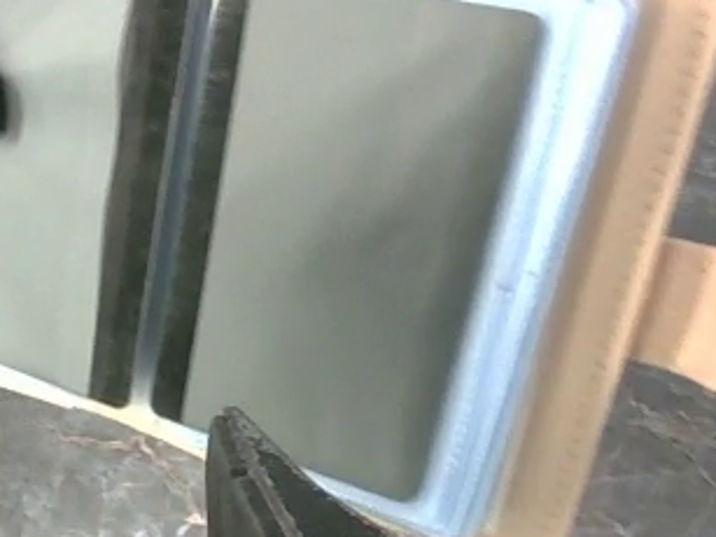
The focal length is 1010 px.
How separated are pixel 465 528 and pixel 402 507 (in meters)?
0.011

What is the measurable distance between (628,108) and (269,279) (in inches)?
2.54

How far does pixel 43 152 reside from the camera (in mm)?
194

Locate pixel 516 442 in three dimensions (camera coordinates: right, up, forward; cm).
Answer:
(2.5, -2.9, 17.7)

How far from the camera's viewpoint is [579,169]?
166 millimetres

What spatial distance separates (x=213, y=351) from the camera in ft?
0.637

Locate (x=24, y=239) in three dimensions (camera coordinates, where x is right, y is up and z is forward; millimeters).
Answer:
(-68, 6, 199)

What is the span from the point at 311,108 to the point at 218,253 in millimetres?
32

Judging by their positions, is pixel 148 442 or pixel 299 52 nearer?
pixel 299 52

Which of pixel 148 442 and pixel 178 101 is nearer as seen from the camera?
pixel 178 101

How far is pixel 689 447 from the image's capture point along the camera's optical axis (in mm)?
268

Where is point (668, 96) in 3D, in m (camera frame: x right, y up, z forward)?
(0.045, 0.026, 0.170)

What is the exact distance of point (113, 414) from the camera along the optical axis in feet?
0.677

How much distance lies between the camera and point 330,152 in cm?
17.9

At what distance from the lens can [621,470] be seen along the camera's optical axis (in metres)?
0.274

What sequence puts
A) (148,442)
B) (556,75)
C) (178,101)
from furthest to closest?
(148,442) → (178,101) → (556,75)

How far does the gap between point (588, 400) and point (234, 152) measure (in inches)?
2.89

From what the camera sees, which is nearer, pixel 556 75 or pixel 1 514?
pixel 556 75

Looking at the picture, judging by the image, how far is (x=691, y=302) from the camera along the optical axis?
0.581 feet

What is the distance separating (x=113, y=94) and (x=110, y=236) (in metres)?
0.027

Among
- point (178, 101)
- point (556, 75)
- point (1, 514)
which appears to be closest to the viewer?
point (556, 75)

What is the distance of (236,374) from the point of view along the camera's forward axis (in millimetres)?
193

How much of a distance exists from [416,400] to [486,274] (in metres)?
0.025
